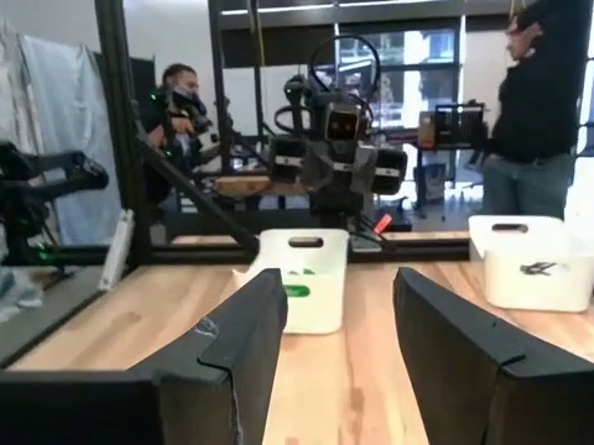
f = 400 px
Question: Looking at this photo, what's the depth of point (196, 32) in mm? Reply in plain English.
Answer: I'd estimate 3749 mm.

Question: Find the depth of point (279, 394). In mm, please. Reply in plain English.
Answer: Somewhere near 385 mm.

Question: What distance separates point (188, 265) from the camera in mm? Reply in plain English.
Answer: 757 mm from the camera.

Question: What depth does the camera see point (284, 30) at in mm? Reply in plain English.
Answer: 4337 mm or so.

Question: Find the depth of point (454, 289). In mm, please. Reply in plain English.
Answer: I'd say 591 mm.

